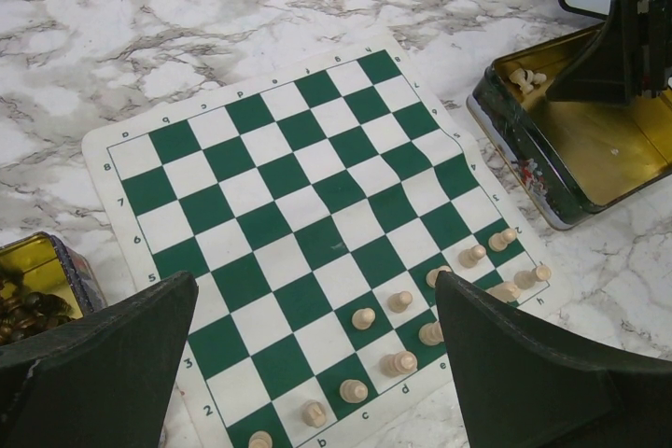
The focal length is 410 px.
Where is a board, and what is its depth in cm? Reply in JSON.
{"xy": [301, 186], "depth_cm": 36.6}
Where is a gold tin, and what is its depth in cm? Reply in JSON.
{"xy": [587, 151], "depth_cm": 39.4}
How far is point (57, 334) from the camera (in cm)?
8.7
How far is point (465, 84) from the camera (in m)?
0.436
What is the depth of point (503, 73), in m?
0.392
